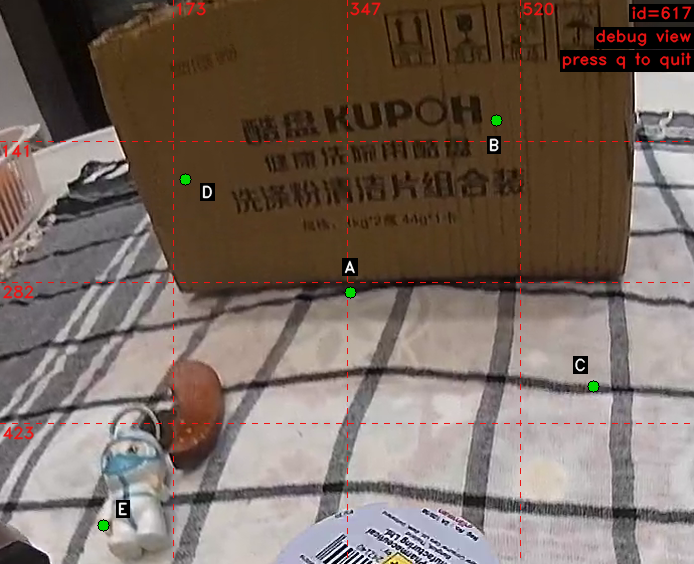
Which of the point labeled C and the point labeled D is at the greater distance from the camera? the point labeled D
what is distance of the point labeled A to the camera around 31.1 cm
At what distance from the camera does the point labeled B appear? around 23.9 cm
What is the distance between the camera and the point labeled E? around 21.0 cm
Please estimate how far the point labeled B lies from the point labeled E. around 21.9 cm
